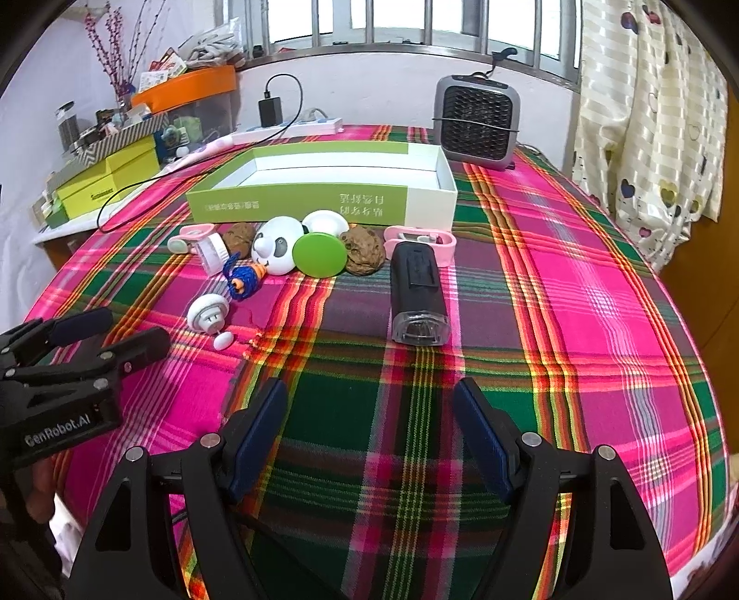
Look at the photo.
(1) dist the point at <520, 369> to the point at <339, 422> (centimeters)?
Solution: About 9.2 cm.
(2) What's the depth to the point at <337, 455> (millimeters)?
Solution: The camera is 101 mm from the point at <337, 455>.
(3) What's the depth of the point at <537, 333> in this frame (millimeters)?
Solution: Depth: 143 mm.
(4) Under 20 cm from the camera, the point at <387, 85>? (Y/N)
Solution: N.
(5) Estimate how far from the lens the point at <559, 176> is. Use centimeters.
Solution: I'd estimate 38.0 cm.
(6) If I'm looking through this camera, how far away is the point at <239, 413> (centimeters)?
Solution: The camera is 8.1 cm from the point at <239, 413>.
